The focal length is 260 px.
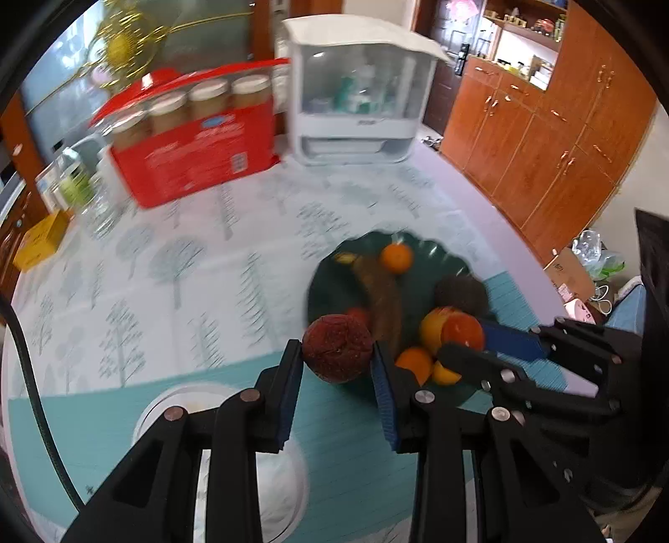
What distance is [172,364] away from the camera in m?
0.244

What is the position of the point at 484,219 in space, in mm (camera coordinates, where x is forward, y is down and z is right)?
(430, -124, 297)

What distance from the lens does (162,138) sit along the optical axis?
277 mm

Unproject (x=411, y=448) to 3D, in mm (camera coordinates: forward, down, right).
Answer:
(66, 52, 25)

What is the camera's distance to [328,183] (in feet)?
1.421

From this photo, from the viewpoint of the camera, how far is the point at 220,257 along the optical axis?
0.329 metres

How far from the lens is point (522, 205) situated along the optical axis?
136.5cm

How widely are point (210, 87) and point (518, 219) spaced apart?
191.4 cm

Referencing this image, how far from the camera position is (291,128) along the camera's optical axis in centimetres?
40.1

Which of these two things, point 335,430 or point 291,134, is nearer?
point 335,430

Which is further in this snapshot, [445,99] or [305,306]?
[445,99]

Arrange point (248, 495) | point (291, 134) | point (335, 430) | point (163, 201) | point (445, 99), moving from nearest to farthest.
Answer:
point (248, 495)
point (335, 430)
point (163, 201)
point (291, 134)
point (445, 99)

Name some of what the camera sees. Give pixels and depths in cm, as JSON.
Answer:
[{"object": "dark red fruit", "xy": [337, 349], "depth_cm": 10.7}, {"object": "dark green plate", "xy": [330, 272], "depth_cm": 30.3}]

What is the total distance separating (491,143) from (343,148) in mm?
1674

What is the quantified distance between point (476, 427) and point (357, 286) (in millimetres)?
243

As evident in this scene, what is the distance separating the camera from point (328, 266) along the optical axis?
304 millimetres

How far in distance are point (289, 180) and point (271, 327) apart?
0.278 metres

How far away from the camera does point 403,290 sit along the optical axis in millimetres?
314
